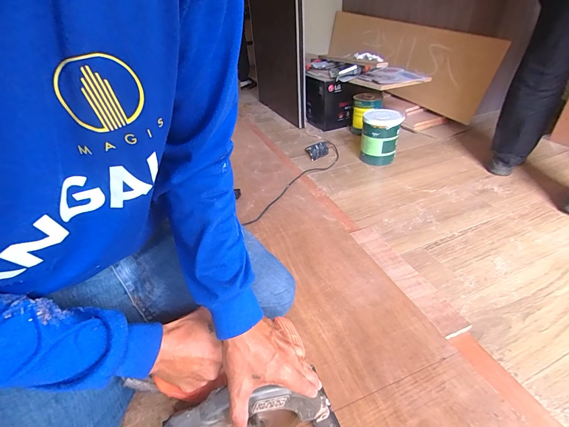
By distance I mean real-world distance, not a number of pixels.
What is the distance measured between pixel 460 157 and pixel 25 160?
64.10 inches

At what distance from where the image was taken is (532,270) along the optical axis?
0.820 m

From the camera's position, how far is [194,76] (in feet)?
0.905

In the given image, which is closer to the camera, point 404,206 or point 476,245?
point 476,245

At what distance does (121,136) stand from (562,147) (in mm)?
1739

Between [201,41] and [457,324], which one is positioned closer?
[201,41]

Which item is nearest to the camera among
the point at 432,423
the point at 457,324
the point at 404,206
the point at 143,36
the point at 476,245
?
the point at 143,36

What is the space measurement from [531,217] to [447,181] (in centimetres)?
30.7

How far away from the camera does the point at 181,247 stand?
0.389 meters

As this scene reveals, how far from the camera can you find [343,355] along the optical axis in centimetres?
60.9

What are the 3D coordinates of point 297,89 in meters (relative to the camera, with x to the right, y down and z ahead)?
(0.076, -0.744, 1.770)

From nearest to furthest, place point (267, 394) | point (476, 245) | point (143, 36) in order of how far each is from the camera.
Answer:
point (143, 36), point (267, 394), point (476, 245)

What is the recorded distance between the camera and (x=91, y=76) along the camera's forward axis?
0.202 m

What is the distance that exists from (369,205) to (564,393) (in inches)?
28.74

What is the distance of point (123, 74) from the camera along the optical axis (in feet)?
0.701

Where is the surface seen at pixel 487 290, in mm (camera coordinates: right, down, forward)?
(528, 199, 766)

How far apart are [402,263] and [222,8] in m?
0.772

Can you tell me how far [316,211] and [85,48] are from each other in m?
0.894

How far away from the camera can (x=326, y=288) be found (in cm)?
75.7

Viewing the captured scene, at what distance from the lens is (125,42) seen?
7.94 inches

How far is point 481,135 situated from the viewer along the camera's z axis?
1547mm

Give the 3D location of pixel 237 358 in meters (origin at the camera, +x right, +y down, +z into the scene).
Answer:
(-0.059, 0.179, 0.364)

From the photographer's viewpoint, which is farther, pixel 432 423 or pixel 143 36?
pixel 432 423
